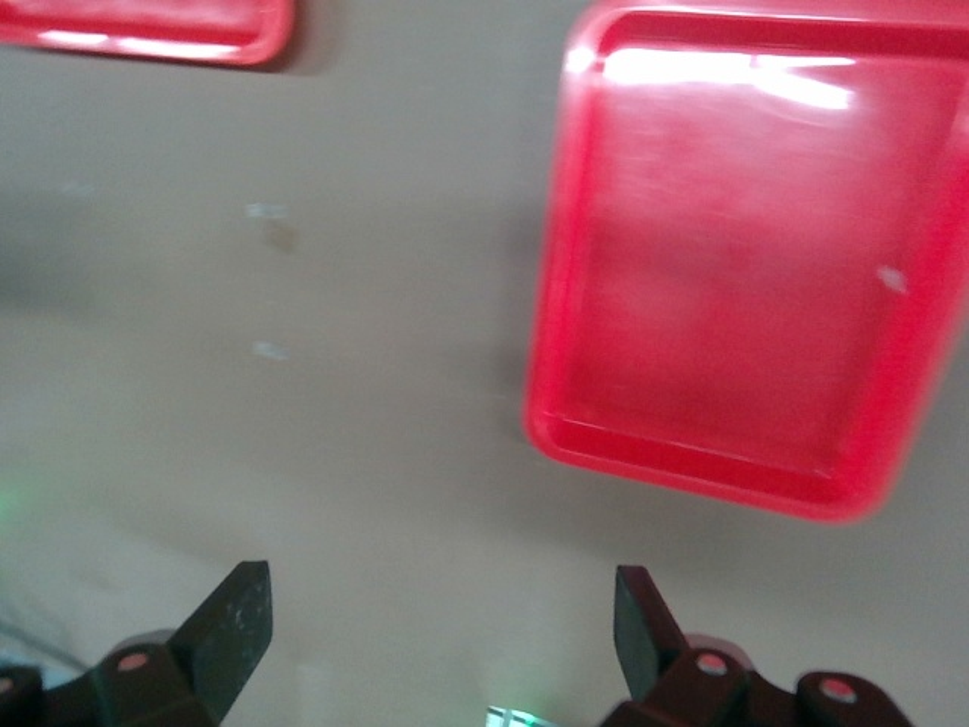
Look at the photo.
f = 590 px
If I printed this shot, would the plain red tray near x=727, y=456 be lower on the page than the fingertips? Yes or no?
No.
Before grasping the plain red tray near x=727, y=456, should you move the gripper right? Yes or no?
yes
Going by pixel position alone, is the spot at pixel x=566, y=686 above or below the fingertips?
The spot at pixel x=566, y=686 appears below the fingertips in the picture.
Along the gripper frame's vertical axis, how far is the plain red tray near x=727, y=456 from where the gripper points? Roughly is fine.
It's 46 mm down.
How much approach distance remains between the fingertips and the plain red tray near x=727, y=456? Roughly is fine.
That'd be 291 mm.
